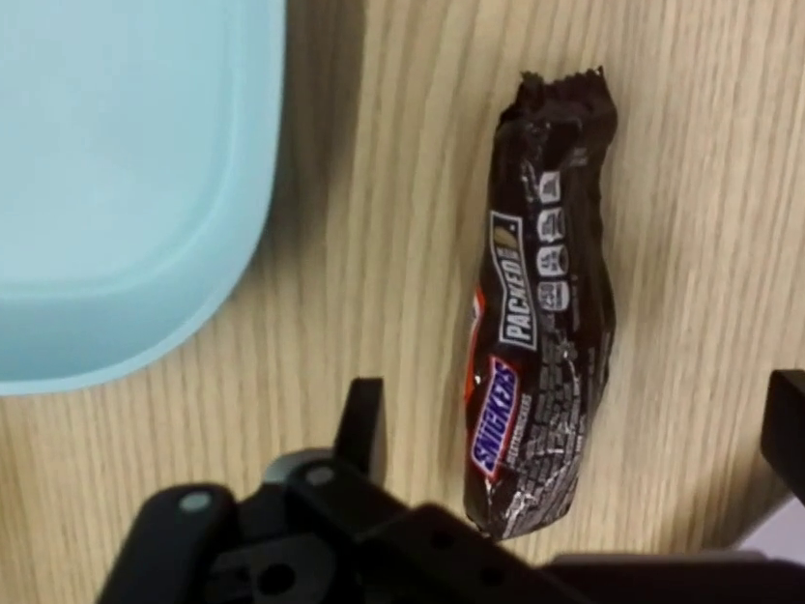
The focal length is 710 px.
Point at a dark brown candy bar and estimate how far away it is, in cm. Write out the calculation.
Position in the image: (541, 307)
Edge pixels: (521, 534), (568, 76)
Apparent span = √((568 - 521)² + (534 - 76)²) = 460 px
Physical span ≈ 11.8 cm
Depth = focal length × physical span / apparent span = 710 × 11.8 / 460 = 18.2 cm
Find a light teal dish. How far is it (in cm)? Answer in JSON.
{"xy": [47, 111], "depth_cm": 17.7}
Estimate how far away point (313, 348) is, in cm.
20.0
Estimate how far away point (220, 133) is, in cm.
17.9
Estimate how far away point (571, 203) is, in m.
0.166
